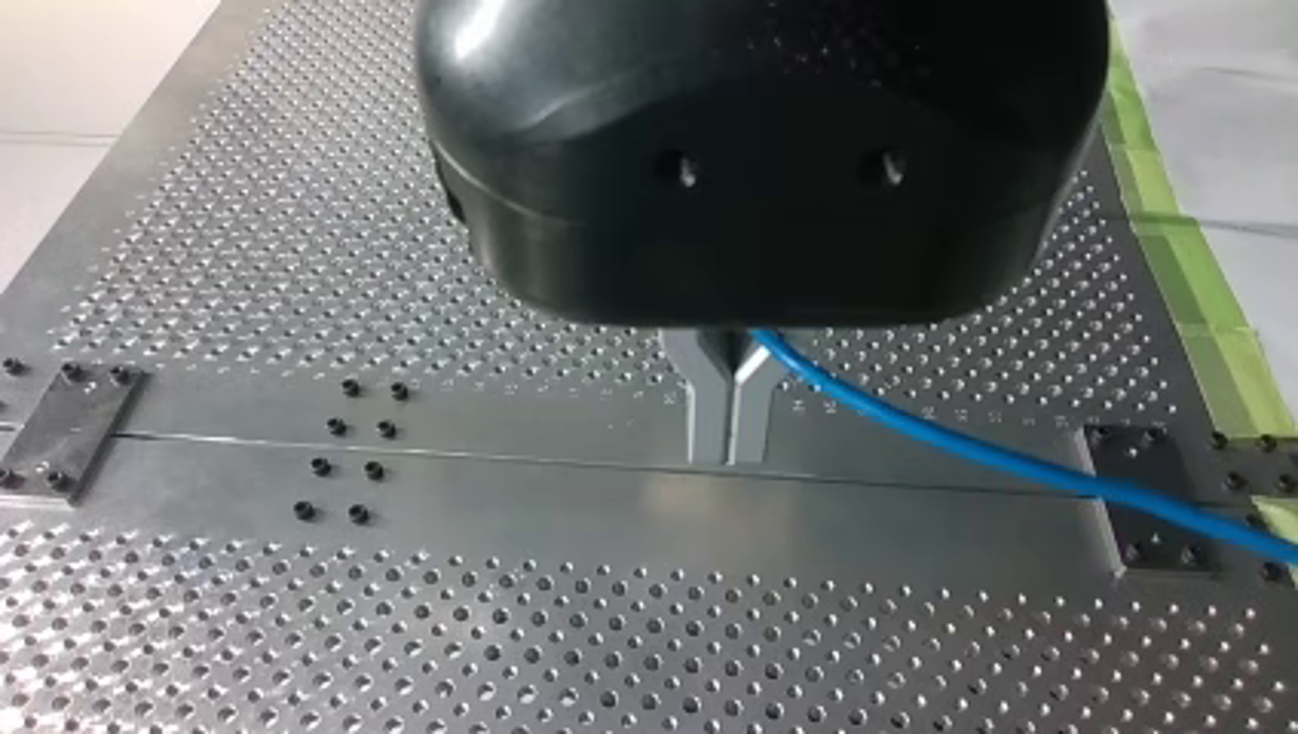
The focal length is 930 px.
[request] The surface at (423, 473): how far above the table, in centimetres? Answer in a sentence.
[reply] Relative to the table, the height of the surface at (423, 473) is 0.0 cm.
